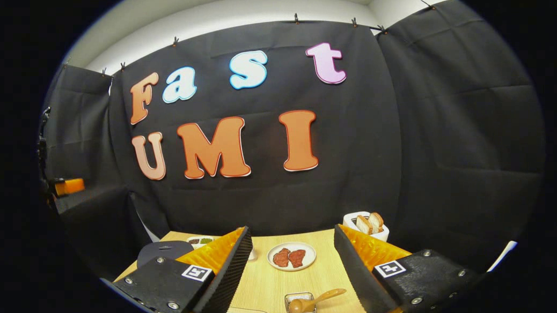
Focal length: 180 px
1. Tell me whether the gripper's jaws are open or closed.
The jaws are open, with a wide gap between them.
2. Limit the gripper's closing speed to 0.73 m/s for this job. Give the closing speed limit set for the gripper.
0.73 m/s
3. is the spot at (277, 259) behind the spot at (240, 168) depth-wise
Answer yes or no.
no
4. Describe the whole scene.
A two-fingered gripper with black and orange jaws reaches over a light wooden table holding a plate of reddish-brown food, a wooden spoon and a white container with bread-like items. Black cloth hangs behind the table, with large colourful letters on it spelling "Fast UMI".
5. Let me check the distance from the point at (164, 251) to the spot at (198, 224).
The direct distance between the point at (164, 251) and the spot at (198, 224) works out to 48.6 cm.
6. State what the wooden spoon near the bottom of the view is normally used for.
It is normally used for stirring, scooping or serving food.
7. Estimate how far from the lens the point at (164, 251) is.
The distance from the camera to the point at (164, 251) is 39.3 cm.
